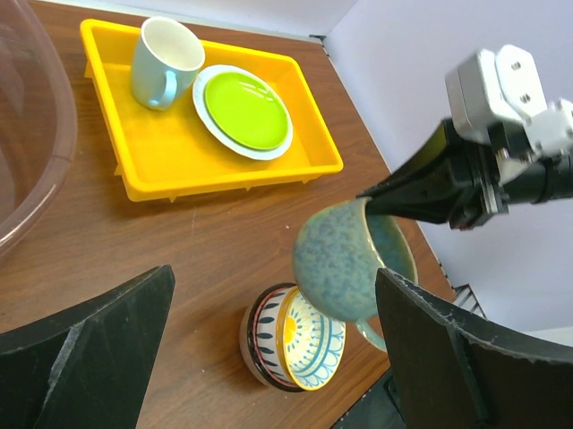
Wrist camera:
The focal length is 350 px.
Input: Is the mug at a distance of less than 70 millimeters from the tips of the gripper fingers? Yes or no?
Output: no
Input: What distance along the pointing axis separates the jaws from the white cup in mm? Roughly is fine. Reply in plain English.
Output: The white cup lies ahead of the gripper tips, along the gripper axis, by 342 millimeters.
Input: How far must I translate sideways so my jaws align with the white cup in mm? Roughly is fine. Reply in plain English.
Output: The left/right displacement of the white cup relative to the tool tip is 150 millimeters to the left.
